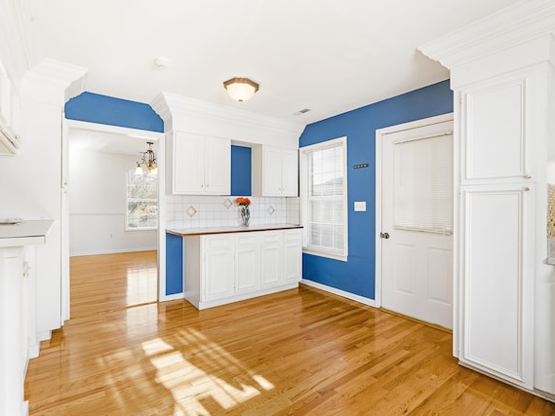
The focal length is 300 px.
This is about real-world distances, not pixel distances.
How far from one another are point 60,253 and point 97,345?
3.21 feet

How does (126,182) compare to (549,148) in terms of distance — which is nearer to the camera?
(549,148)

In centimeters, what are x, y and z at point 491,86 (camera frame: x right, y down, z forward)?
(154, -88, 215)

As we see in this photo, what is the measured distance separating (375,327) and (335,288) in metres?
1.18

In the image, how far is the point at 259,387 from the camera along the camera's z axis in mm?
2084

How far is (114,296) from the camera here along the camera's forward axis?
4132 mm

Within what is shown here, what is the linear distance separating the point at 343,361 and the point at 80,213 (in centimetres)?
735

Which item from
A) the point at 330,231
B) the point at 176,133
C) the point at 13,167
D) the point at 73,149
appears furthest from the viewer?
the point at 73,149

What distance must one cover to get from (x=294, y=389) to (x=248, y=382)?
1.10ft

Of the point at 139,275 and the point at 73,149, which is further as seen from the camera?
the point at 73,149

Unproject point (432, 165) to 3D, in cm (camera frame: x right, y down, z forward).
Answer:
(166, -46, 317)

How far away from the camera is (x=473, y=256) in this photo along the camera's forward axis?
2.24 meters

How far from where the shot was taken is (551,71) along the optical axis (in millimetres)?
1995

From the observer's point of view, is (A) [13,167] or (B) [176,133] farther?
(B) [176,133]

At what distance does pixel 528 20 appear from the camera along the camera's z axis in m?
1.92

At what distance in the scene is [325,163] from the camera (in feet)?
14.8

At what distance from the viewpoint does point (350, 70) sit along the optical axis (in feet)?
9.38

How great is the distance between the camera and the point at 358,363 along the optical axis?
2.39 meters

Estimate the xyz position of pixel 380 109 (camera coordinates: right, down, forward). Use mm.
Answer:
(1262, -1202, 3631)

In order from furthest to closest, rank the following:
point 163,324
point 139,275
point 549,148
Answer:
point 139,275, point 163,324, point 549,148

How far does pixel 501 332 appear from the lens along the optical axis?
2.10 metres

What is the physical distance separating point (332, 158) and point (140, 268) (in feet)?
14.1

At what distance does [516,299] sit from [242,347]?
7.03 ft
